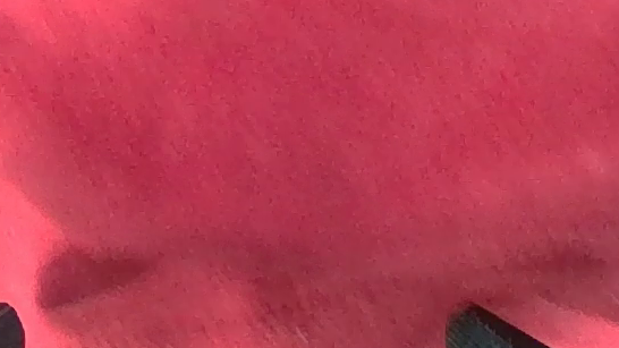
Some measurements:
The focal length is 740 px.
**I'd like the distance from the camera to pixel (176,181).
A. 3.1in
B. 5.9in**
B

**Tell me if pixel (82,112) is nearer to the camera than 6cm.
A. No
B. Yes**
A

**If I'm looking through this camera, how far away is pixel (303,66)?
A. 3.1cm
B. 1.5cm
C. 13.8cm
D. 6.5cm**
C

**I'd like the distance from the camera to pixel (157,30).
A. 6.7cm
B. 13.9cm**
B

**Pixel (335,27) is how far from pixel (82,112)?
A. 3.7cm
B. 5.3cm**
B

